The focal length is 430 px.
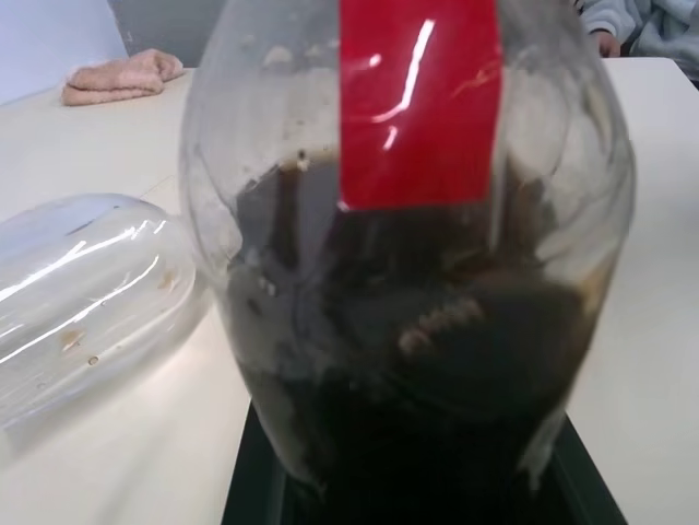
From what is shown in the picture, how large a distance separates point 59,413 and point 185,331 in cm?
5.7

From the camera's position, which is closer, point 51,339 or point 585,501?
point 585,501

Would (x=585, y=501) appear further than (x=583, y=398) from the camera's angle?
No

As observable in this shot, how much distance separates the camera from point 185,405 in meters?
0.171

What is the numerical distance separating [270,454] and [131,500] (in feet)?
0.375

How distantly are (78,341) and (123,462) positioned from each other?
0.176ft

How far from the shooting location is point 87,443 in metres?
0.161

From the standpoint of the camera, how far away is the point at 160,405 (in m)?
0.172

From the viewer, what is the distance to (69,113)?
0.530m

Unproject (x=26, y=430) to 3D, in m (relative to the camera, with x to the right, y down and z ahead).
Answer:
(-0.126, 0.065, 0.166)

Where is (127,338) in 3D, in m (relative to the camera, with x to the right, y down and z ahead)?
(-0.094, 0.032, 0.181)

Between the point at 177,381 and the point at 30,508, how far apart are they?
0.199 feet

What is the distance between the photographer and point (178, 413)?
0.168 m

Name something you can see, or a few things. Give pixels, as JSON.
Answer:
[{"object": "wine glass", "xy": [82, 296]}, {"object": "bottle", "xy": [405, 275]}]

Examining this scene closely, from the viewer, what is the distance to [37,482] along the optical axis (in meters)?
0.150

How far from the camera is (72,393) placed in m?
0.171

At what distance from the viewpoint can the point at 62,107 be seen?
1.822 ft
